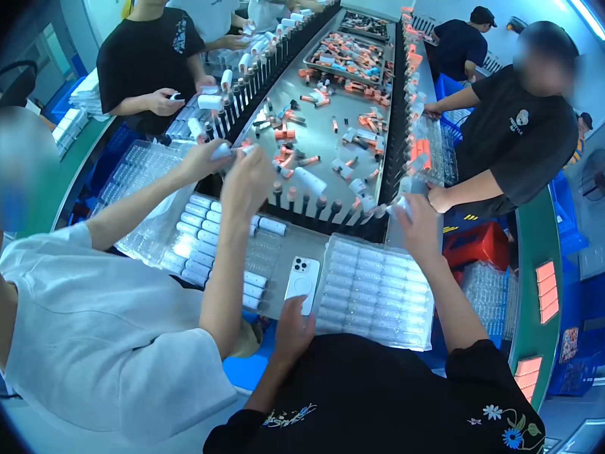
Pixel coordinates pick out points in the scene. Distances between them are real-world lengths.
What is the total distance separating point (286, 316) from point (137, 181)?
61.0 cm

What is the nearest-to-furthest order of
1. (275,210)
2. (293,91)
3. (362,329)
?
(362,329) → (275,210) → (293,91)

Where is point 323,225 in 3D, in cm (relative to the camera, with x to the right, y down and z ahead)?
(6.2, -0.4, 69.7)

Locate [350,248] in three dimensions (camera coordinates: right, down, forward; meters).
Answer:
(0.135, 0.061, 0.646)

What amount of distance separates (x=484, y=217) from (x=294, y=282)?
92.4 centimetres

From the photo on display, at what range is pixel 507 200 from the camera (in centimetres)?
66.0

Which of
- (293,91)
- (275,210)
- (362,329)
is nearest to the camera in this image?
(362,329)

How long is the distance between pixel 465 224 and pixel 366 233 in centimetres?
57.8

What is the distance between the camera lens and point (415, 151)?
813 mm

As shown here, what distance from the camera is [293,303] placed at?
0.500 metres

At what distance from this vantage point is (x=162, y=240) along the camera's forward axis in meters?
0.634

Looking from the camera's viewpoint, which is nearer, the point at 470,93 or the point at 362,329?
the point at 362,329

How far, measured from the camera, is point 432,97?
1.147 m

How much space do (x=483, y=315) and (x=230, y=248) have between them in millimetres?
1152

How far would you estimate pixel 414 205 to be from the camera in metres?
0.393

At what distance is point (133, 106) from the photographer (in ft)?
1.840

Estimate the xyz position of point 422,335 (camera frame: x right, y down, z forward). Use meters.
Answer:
(0.348, 0.316, 0.559)

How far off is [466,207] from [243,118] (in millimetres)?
1006

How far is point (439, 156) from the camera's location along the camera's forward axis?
33.63 inches

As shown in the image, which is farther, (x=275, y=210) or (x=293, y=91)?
(x=293, y=91)

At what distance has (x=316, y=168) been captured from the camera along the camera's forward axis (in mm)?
797

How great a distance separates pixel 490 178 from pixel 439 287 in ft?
1.551
